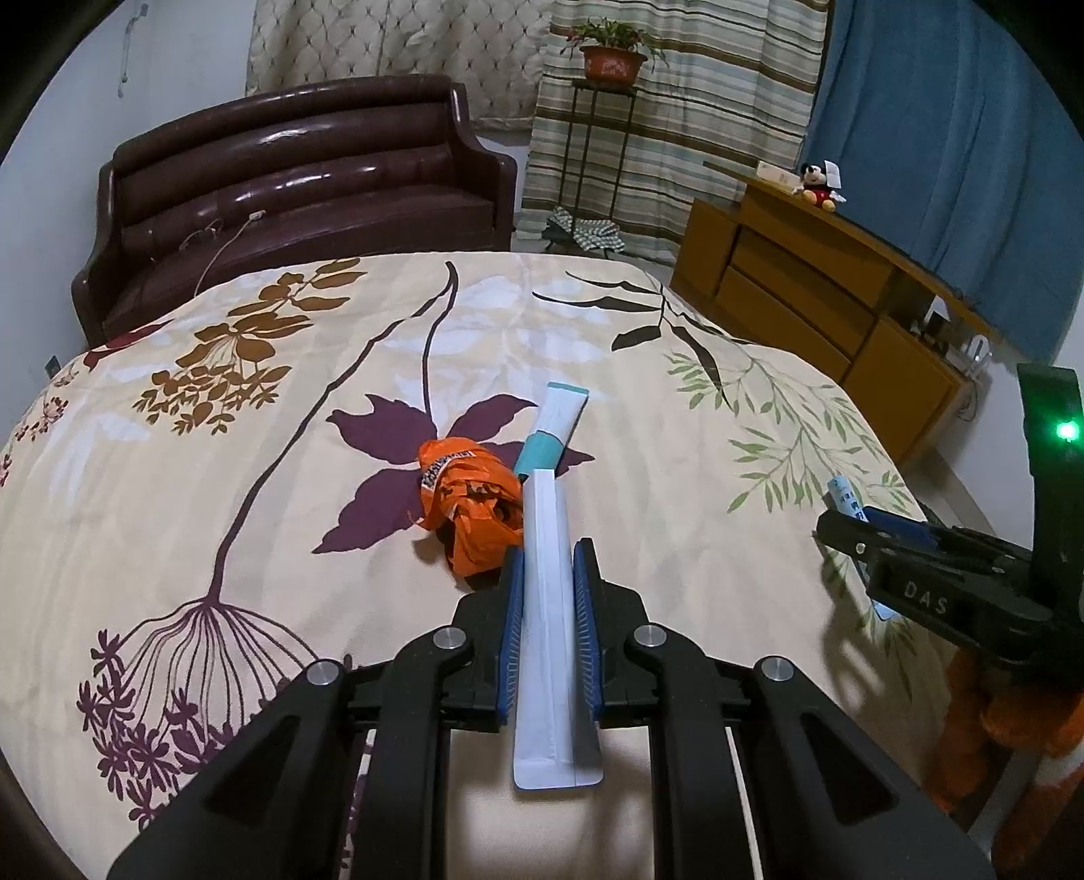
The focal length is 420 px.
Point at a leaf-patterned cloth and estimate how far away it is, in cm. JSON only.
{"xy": [209, 493], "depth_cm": 15.3}
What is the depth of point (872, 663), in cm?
13.6
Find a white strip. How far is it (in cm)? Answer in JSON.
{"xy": [555, 753], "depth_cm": 7.6}
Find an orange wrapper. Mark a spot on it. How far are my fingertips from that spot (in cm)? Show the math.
Where the fingertips would meet: pixel (547, 563), depth ≈ 13.1 cm
Orange wrapper: pixel (468, 490), depth ≈ 13.5 cm
Forward = object depth - fingertip depth = 13.5 - 13.1 = 0.4 cm
Right of the fingertips ≈ -2.6 cm
Down from the fingertips ≈ -2.3 cm
Straight-line distance = sqrt(forward^2 + right^2 + down^2) = sqrt(0.4^2 + (-2.6)^2 + (-2.3)^2) = 3.5 cm
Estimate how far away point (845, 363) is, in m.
1.090
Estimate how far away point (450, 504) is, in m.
0.135
